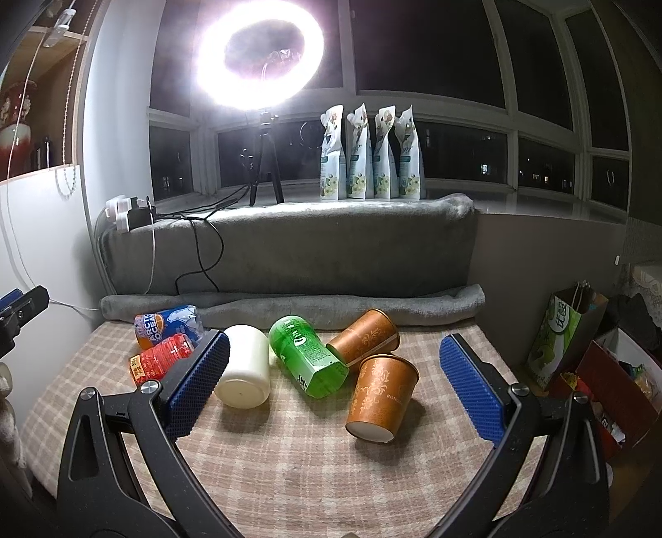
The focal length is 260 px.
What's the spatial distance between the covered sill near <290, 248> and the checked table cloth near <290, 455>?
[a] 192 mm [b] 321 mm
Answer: b
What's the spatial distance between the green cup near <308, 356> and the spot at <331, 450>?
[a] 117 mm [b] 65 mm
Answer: a
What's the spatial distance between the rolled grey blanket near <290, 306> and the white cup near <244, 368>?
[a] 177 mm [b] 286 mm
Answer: a
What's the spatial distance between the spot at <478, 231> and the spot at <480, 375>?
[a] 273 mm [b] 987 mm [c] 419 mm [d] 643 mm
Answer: c
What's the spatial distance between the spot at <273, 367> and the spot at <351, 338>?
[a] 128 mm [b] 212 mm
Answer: a
